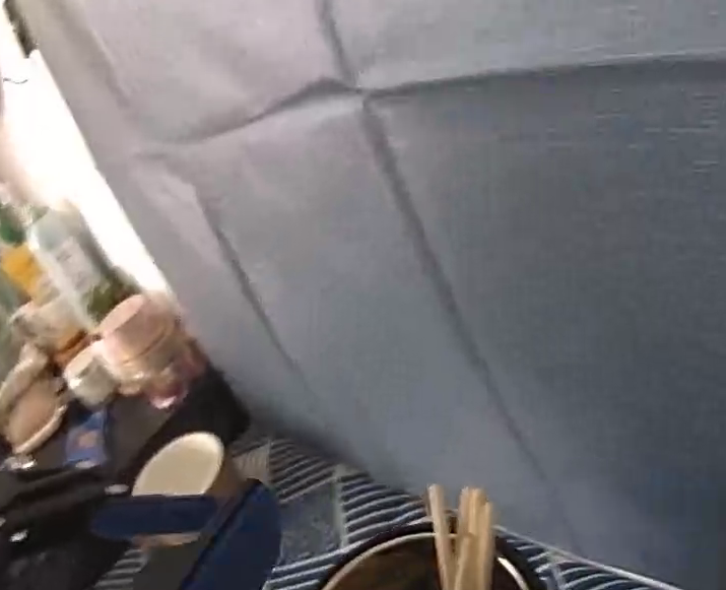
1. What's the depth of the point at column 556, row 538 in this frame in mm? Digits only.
355
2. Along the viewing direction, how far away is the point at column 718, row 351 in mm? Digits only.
174
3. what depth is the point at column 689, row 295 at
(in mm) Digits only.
169
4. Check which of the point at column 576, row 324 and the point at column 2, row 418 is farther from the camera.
point at column 2, row 418
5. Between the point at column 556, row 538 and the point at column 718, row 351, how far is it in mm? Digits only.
226
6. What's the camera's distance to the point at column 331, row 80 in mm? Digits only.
222
